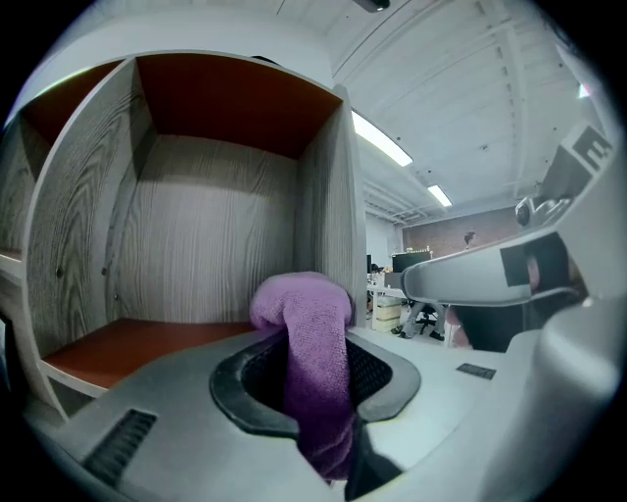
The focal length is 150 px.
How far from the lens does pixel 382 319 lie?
91.22 inches

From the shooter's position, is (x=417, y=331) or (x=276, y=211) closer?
(x=276, y=211)

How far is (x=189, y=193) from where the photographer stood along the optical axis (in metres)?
0.157

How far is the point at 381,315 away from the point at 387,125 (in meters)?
2.930

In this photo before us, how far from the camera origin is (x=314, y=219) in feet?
0.555

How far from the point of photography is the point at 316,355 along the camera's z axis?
0.071 metres

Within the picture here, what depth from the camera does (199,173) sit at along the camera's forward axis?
6.44 inches

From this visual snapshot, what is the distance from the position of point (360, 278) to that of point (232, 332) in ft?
0.494

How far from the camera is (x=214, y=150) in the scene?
0.569 feet

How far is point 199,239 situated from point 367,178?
125.26 inches

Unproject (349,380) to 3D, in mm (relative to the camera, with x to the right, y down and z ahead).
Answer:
(22, 79, 71)

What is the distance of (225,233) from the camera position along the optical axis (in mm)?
179

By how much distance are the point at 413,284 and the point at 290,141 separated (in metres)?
0.244

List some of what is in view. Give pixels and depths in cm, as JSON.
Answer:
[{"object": "shelf", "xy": [215, 225], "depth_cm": 17.3}, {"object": "cloth", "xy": [305, 316], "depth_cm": 8.0}]

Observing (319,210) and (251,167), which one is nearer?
(319,210)

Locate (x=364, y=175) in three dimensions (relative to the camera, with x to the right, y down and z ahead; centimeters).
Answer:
(100.2, -147.8, 259.8)

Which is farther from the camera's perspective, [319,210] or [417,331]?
[417,331]

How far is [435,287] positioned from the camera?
71mm
